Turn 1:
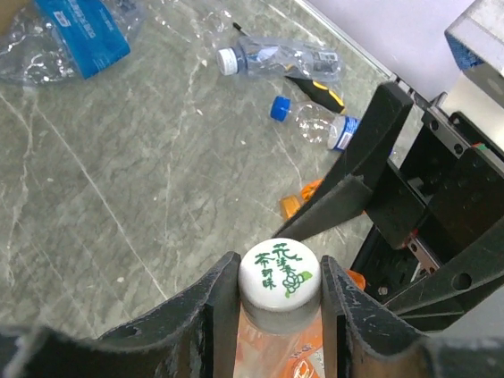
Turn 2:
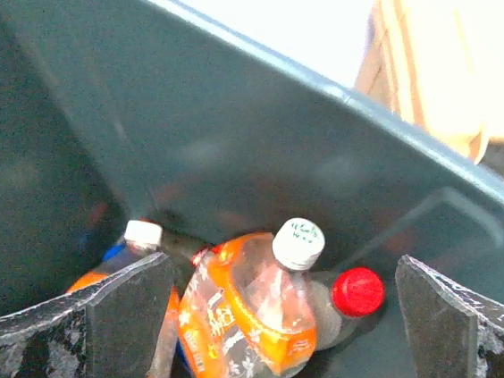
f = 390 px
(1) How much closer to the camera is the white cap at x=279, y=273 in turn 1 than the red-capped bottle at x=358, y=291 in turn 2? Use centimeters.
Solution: 12.4 cm
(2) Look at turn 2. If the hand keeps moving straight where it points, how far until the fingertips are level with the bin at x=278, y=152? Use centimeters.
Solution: 8.8 cm
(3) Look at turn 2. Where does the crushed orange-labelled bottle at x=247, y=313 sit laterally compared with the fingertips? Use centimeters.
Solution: 2.9 cm left
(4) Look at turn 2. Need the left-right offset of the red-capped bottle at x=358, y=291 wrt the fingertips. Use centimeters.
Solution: 4.4 cm right
